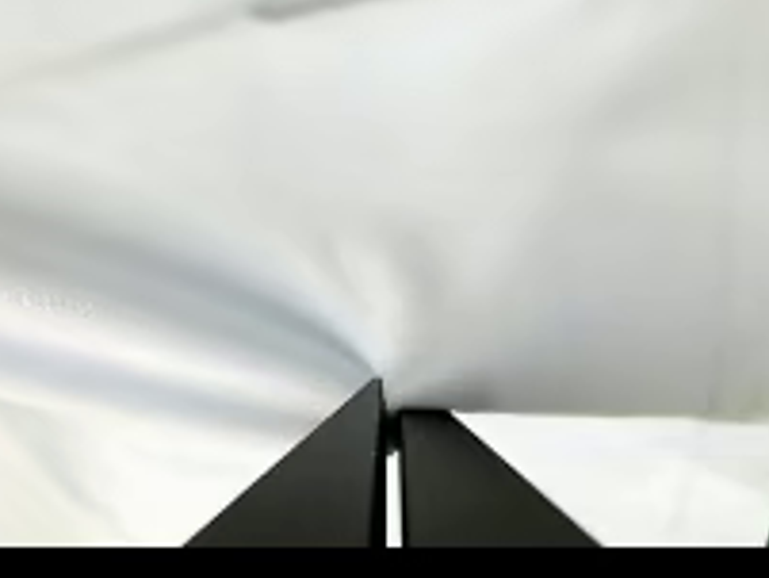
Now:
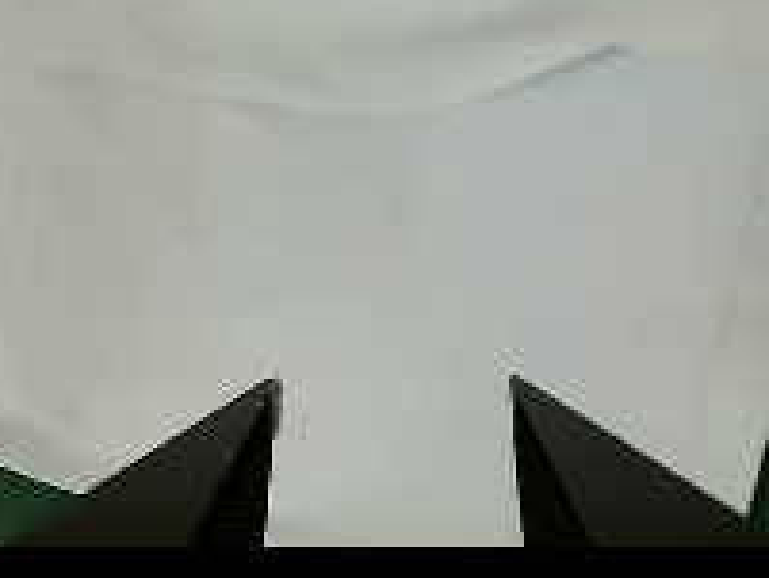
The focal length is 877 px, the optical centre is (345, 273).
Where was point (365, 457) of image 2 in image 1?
out of view
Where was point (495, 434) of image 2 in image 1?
out of view
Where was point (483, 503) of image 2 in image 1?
out of view
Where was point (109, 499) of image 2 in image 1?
on the gripper
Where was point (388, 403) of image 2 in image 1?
out of view
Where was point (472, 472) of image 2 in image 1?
out of view
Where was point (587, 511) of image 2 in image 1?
on the gripper
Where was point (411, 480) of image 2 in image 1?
out of view
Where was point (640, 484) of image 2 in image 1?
on the gripper
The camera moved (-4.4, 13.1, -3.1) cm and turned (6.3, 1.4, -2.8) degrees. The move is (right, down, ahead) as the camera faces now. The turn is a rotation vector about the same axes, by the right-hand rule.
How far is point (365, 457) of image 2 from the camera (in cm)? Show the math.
Same point in image 1: out of view, so can't triangulate
Depth ≈ 35.5 cm
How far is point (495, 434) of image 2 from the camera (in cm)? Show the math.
Same point in image 1: out of view, so can't triangulate
Depth ≈ 33.1 cm
